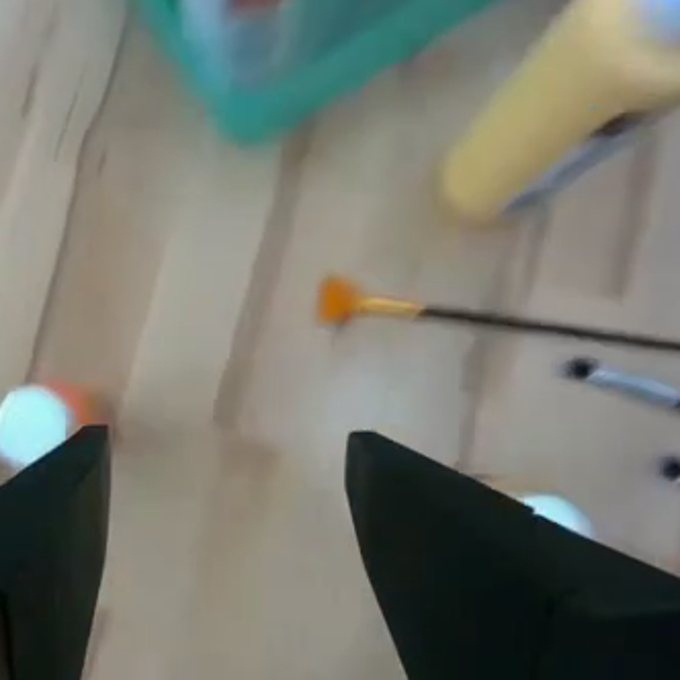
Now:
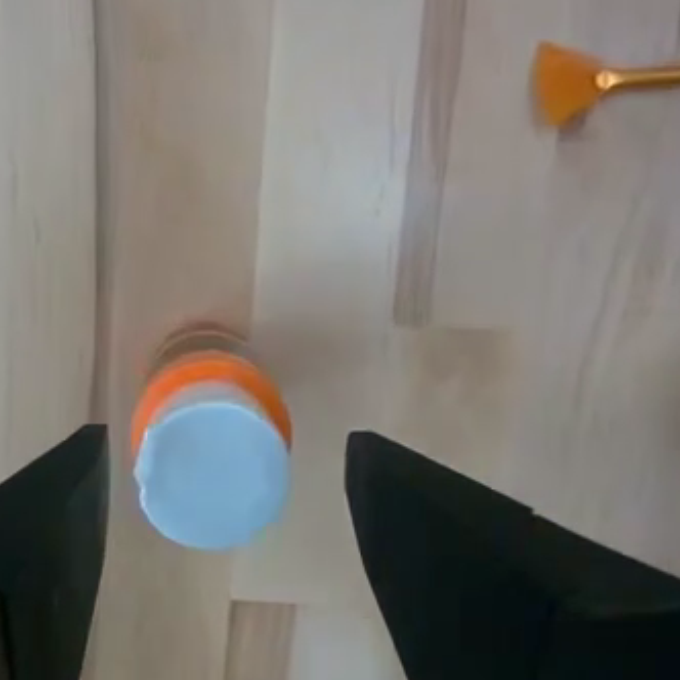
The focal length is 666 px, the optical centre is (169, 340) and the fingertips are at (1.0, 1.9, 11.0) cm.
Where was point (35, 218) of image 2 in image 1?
[6, 303]
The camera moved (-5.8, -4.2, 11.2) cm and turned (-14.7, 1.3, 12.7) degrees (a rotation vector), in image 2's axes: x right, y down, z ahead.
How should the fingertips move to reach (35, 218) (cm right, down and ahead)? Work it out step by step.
Match in image 1: (6, 303)
Lens distortion: small
With the camera's turn undone = (6, 303) rotated by (14.7, -1.3, -12.7) degrees = (-41, 167)
Shift in x = -41 - 35 = -76 px
Pixels from centre = -41 - 169 = -210 px
Depth = (focal length * move right - pixels from centre * move ahead) / shift = (666 * (-5.8) - (-210) * 11.2) / (-76) = (-3862.8 - (-2352)) / (-76) = -1510.8 / (-76) = 19.9 cm
Right of the camera = (x - centre x) * depth / focal length = (35 - 169) * 19.9 / 666 = -4.0 cm
Down from the camera = (y - centre y) * depth / focal length = (218 - 340) * 19.9 / 666 = -3.6 cm
Offset = (right, down, depth) - fingertips = (-4.0, -3.6, 19.9) - (1.0, 1.9, 11.0) = (-5.0, -5.5, 8.9) cm
If I closed now, would that point be between the fingertips? no
